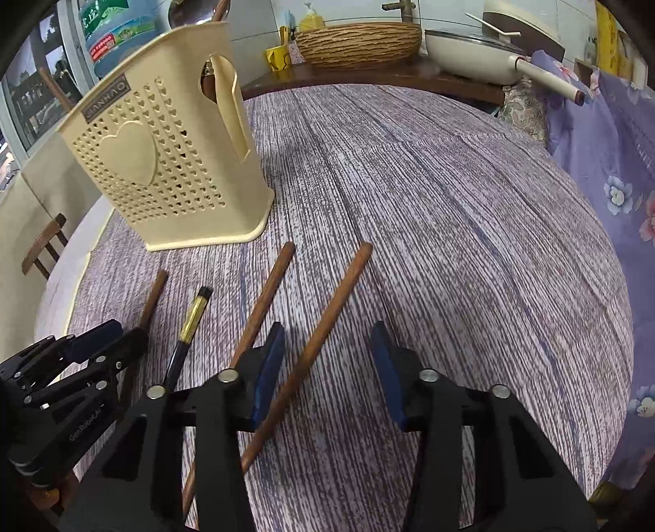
Please determine whether the counter at (369,80) is closer to the camera than the point at (167,240). (Y/N) N
What's the depth to the point at (437,213)? Use millimeters. 172
Along the viewing direction, how far away is the point at (278,172)? Use millimeters. 234
What's the spatial distance between the point at (221,194) and the point at (244,141)? Use millimeters. 44
As seen in the photo, which lies farther from the camera: the point at (317,82) or the point at (221,194)? point at (317,82)
Give the depth of the point at (244,141) relative to the camera. Use millimeters. 156
